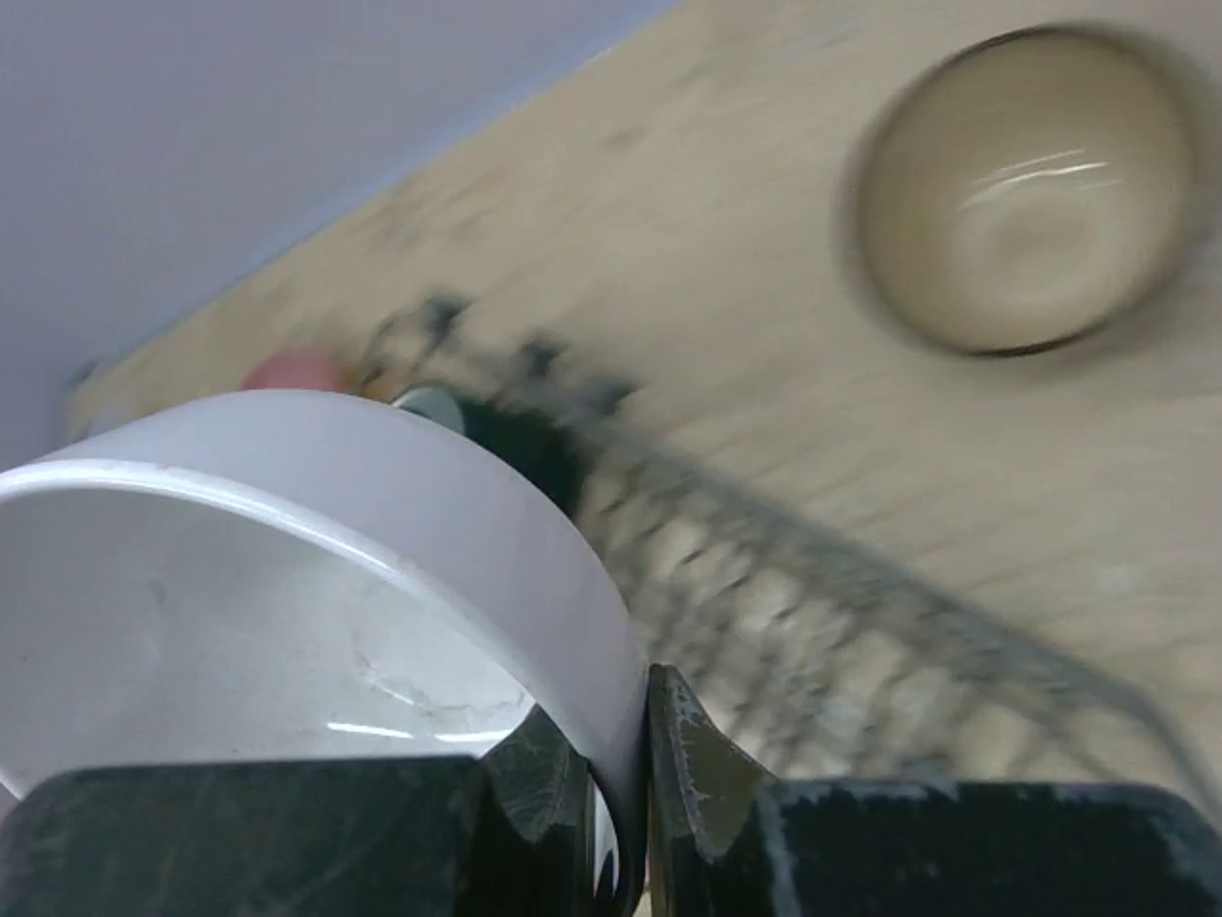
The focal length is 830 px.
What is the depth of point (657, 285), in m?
0.471
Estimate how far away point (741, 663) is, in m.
0.403
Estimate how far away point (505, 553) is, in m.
0.103
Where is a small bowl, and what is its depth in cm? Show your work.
Position in the image: (1035, 199)
Edge pixels: (956, 58), (1106, 320)
Span in the image = sqrt((1106 - 956)**2 + (320 - 58)**2) = 302 px
Physical span ~ 12.1 cm
Distance = focal length * physical span / span in the image = 830 * 12.1 / 302 = 33.3 cm
